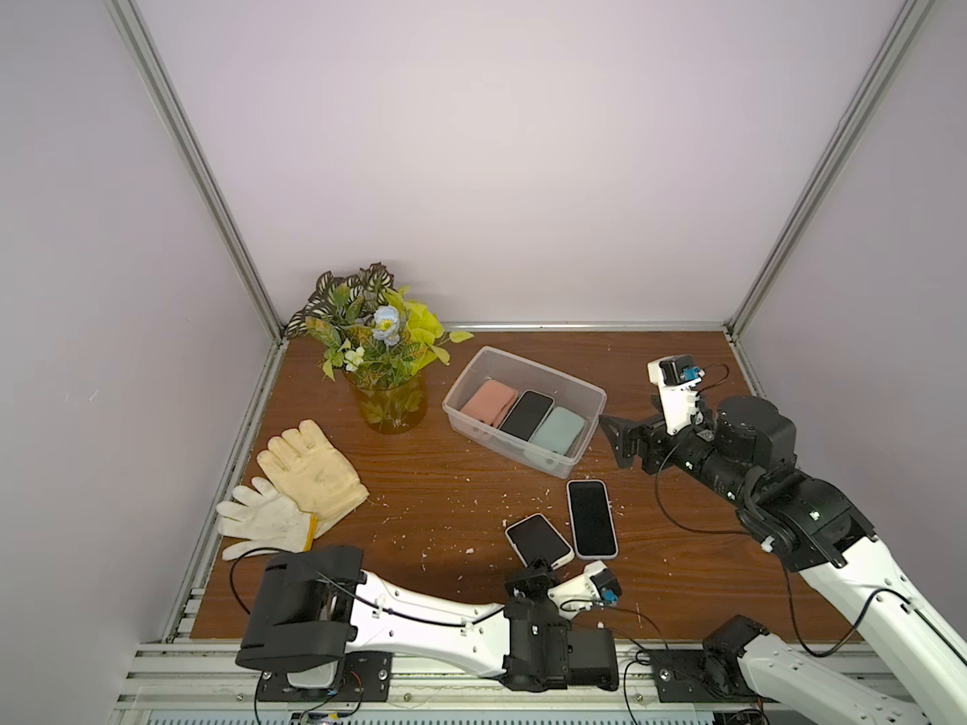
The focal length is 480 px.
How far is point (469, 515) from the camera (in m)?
0.926
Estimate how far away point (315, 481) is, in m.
0.959
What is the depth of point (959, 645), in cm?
40.4
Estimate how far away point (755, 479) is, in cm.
47.5
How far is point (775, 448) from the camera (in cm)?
46.1
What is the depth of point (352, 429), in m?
1.043
